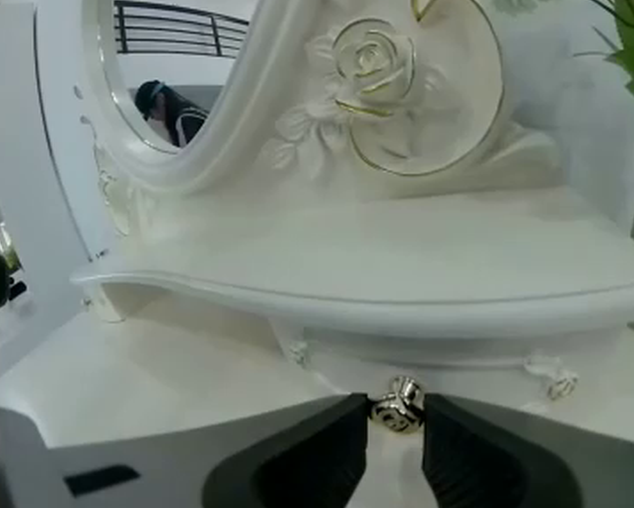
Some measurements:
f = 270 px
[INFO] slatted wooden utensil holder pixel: Slatted wooden utensil holder not visible.
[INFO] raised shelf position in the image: (389,281)
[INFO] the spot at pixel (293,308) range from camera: 11 cm.
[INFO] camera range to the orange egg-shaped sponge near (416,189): Not found.
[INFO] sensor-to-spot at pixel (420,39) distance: 14 cm.
